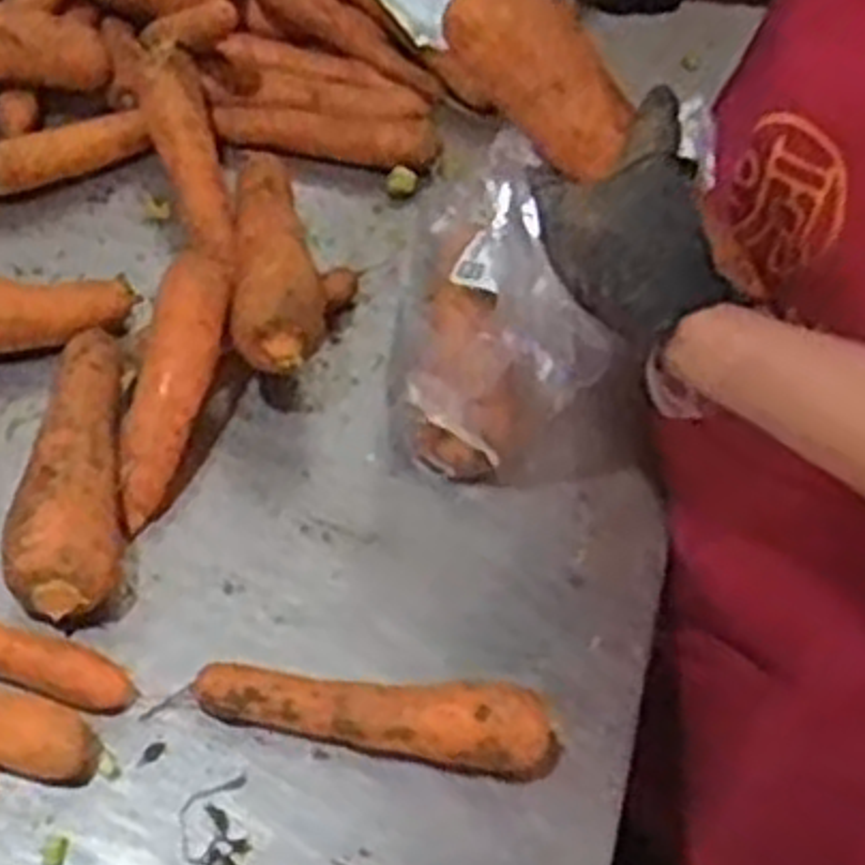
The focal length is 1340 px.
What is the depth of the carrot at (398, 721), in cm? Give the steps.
Edge pixels: (191, 682), (560, 750)
True span ≈ 18.8 cm
Span in the image = √((560 − 191)² + (750 − 682)²) = 375 px
Distance from the camera = focal length × true span / span in the image = 1340 × 18.8 / 375 = 67.2 cm
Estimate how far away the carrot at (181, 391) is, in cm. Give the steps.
Edge pixels: (208, 256), (129, 533)
True span ≈ 16.5 cm
Span in the image = √((208 − 129)² + (533 − 256)²) = 288 px
Distance from the camera = focal length × true span / span in the image = 1340 × 16.5 / 288 = 76.8 cm
